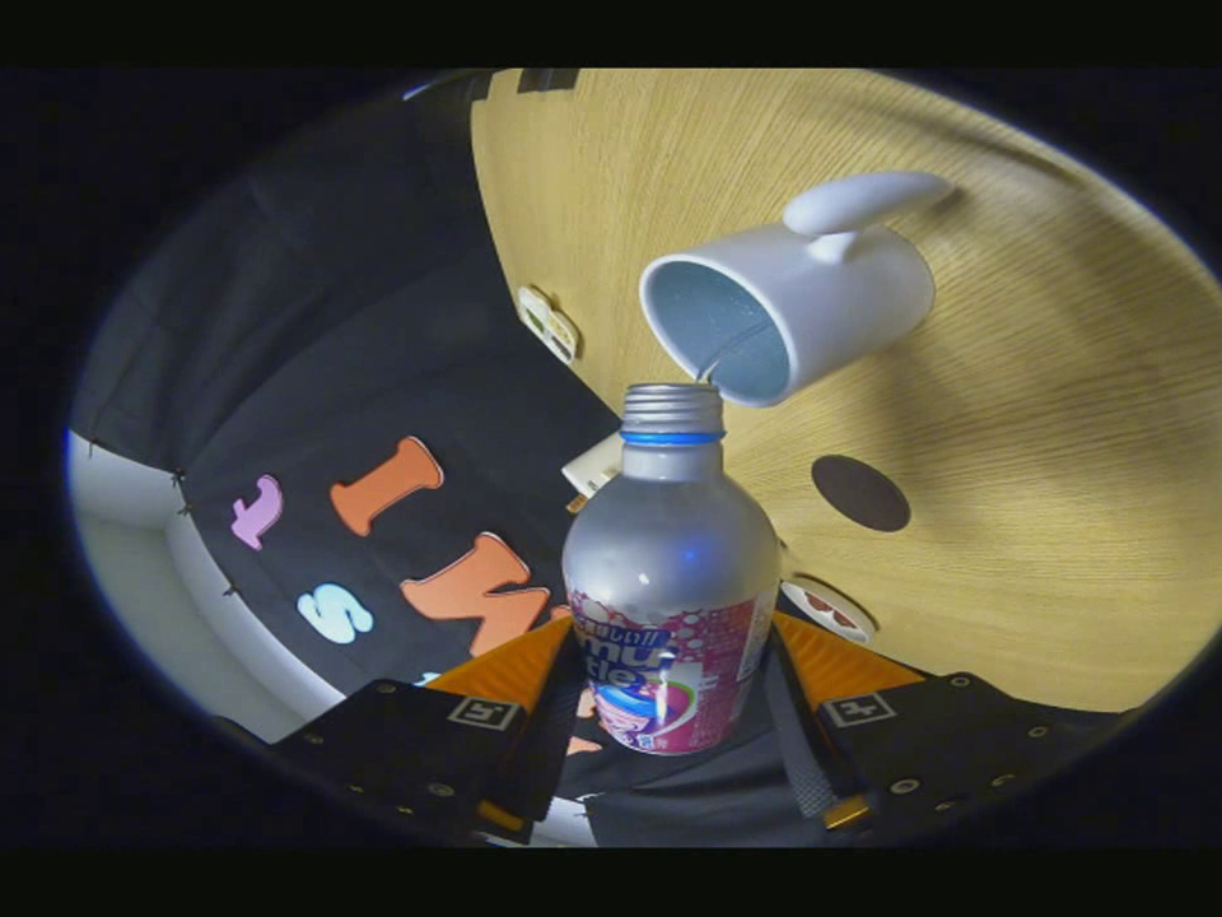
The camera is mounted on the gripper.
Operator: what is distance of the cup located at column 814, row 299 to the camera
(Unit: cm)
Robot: 11
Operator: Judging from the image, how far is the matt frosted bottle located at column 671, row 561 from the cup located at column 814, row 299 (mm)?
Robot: 95
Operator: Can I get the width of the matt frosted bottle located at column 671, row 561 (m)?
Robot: 0.06
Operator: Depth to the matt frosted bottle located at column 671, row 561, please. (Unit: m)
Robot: 0.09
